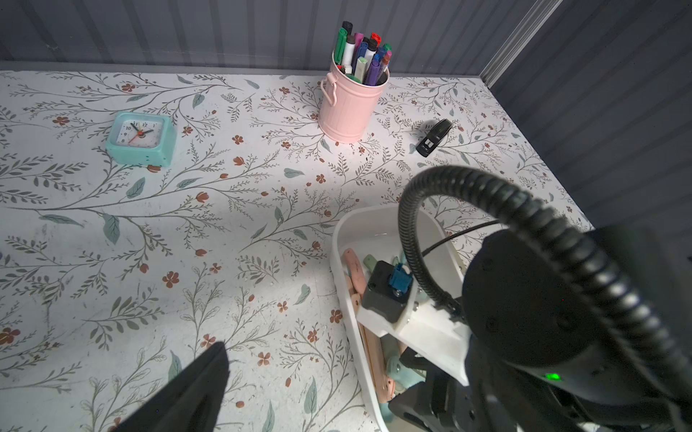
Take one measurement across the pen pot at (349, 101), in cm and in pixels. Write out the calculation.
Physical size ≈ 8.5 cm
Edges: (323, 95), (374, 108)
Size in pixels = sqrt((374 - 323)^2 + (108 - 95)^2) = 53 px
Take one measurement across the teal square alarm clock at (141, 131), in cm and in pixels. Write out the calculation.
Physical size ≈ 6.7 cm
Edges: (138, 164), (143, 113)
Size in pixels = sqrt((143 - 138)^2 + (164 - 113)^2) = 51 px
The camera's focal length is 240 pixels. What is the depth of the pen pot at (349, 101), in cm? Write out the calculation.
Depth = focal length * physical size / size in pixels = 240 * 8.5 / 53 = 38.5 cm
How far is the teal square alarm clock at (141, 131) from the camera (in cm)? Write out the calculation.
Depth = focal length * physical size / size in pixels = 240 * 6.7 / 51 = 31.5 cm
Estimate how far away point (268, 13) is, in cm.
42.6
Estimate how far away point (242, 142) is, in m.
0.385
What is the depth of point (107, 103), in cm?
34.7
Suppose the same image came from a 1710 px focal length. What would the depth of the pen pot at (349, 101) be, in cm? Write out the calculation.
Depth = focal length * physical size / size in pixels = 1710 * 8.5 / 53 = 274.2 cm
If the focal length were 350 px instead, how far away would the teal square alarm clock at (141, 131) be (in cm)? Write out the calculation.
Depth = focal length * physical size / size in pixels = 350 * 6.7 / 51 = 46.0 cm
